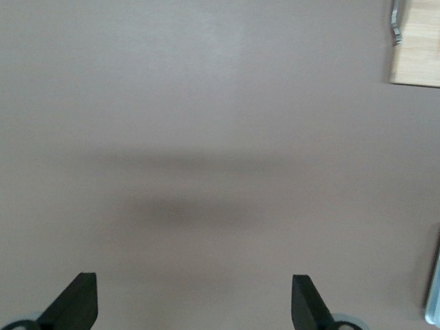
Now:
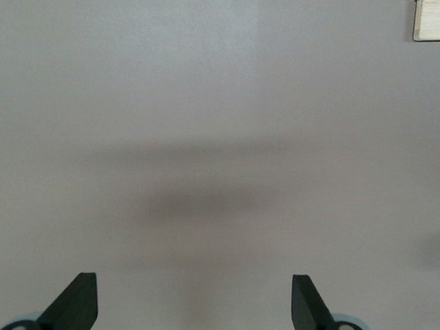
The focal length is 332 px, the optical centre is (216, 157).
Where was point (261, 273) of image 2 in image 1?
[225, 299]
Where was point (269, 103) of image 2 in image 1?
[246, 130]
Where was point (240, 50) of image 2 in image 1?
[221, 75]
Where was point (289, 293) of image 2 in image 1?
[252, 322]
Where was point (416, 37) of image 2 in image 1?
[392, 80]
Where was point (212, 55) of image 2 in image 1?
[193, 78]
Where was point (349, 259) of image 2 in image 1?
hidden
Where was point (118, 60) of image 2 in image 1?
[98, 73]
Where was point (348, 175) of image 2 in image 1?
[318, 207]
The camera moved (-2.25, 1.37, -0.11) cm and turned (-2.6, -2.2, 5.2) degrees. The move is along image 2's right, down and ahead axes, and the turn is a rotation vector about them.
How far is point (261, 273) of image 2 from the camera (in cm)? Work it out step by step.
Same point in image 1: (225, 299)
Lens distortion: small
Corrected for the turn = (225, 299) rotated by (2.6, 2.2, -5.2) degrees = (249, 280)
Shift in x = 249 - 261 = -12 px
Pixels from centre = 249 - 216 = 33 px
Depth = (focal length * move right - pixels from centre * move ahead) / shift = (332 * (-2.25) - 33 * (-0.11)) / (-12) = (-747 - (-3.63)) / (-12) = -743.37 / (-12) = 61.9 cm
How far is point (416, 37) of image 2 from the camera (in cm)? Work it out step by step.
Same point in image 1: (392, 80)
Lens distortion: small
Corrected for the turn = (392, 80) rotated by (2.6, 2.2, -5.2) degrees = (402, 45)
Shift in x = 402 - 416 = -14 px
Pixels from centre = 402 - 216 = 186 px
Depth = (focal length * move right - pixels from centre * move ahead) / shift = (332 * (-2.25) - 186 * (-0.11)) / (-14) = (-747 - (-20.46)) / (-14) = -726.54 / (-14) = 51.9 cm
